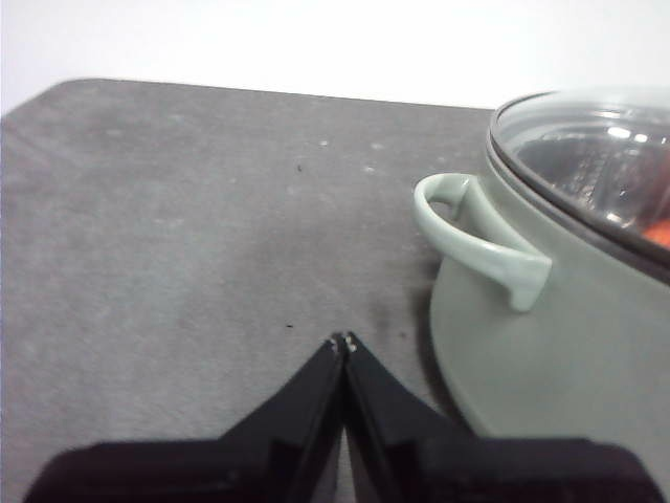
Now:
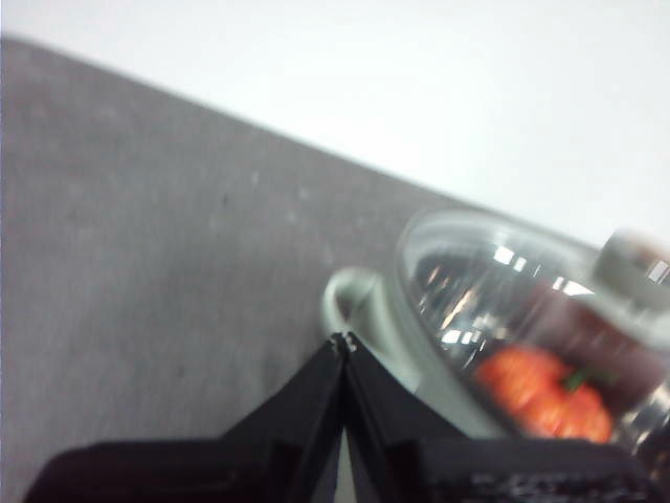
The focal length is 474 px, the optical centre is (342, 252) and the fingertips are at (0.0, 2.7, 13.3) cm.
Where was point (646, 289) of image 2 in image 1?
out of view
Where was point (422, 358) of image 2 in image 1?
[551, 237]
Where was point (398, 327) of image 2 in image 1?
[511, 211]
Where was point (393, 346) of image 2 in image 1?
[510, 232]
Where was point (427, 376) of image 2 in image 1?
[562, 255]
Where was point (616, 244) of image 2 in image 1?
out of view
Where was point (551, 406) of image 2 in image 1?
out of view
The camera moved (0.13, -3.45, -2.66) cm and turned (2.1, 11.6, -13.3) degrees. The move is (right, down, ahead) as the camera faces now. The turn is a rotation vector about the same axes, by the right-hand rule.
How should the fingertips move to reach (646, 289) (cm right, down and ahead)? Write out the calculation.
Match in image 1: out of view, so can't triangulate
Depth by eye ≈ 22.9 cm
Right of the camera ≈ 14.5 cm
Down from the camera ≈ 1.8 cm
Offset = (right, down, depth) − fingertips = (14.5, 1.8, 22.9) − (0.0, 2.7, 13.3) = (14.5, -0.9, 9.6) cm
Between the fingers? no
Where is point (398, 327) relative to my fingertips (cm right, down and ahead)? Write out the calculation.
Match in image 1: (511, 211)
Lens distortion: small
Without the rotation = (511, 211) rotated by (-2.1, -11.6, 13.3) degrees = (412, 257)
Parallax in y = 257 − 327 = -70 px
Pixels from centre = 257 − 252 = 5 px
Depth = (focal length × move down − pixels from centre × move ahead) / parallax = (474 × (-3.45) − 5 × (-2.66)) / (-70) = (-1635.3 − (-13.3)) / (-70) = -1622 / (-70) = 23.2 cm
Right of the camera = (x − centre x) × depth / focal length = (398 − 342) × 23.2 / 474 = 2.7 cm
Down from the camera = (y − centre y) × depth / focal length = (327 − 252) × 23.2 / 474 = 3.7 cm
Offset = (right, down, depth) − fingertips = (2.7, 3.7, 23.2) − (0.0, 2.7, 13.3) = (2.7, 1.0, 9.9) cm
Between the fingers? no
